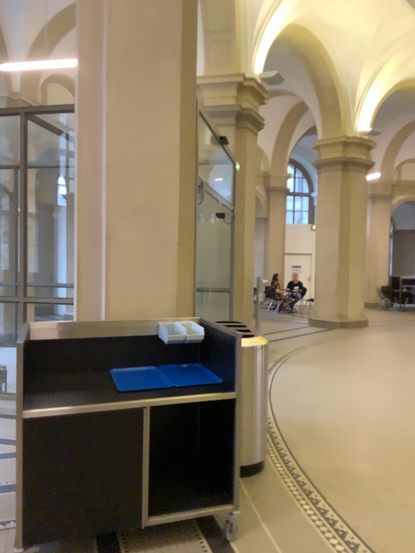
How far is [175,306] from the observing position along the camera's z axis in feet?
11.5

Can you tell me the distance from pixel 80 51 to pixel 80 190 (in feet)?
3.26

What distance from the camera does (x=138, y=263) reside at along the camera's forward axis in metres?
3.25

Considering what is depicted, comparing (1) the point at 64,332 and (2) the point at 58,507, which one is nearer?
(2) the point at 58,507

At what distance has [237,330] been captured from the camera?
362 centimetres

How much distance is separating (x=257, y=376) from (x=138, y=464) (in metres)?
1.19

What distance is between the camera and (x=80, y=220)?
3.38 meters

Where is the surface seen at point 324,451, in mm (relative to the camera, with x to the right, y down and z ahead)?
(971, 1481, 3826)

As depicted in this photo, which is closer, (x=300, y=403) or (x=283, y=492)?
(x=283, y=492)

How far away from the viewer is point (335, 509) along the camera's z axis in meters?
2.93

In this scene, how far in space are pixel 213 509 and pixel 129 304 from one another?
4.69 ft

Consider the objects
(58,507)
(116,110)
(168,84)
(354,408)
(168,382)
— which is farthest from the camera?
(354,408)

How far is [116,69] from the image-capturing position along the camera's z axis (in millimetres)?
3168

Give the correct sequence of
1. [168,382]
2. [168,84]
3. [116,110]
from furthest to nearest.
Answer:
[168,84] → [116,110] → [168,382]

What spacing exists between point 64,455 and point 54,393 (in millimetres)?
445

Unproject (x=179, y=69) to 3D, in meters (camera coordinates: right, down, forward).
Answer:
(-0.22, -1.58, 3.51)

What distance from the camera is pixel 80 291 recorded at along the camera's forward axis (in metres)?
3.39

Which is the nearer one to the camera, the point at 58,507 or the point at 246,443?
the point at 58,507

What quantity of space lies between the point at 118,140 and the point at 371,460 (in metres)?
3.15

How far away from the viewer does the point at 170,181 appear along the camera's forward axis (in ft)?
11.2

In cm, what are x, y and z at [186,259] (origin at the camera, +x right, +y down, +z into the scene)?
(-18, -12, 361)

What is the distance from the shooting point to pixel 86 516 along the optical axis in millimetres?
2395

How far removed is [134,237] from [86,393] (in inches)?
44.5
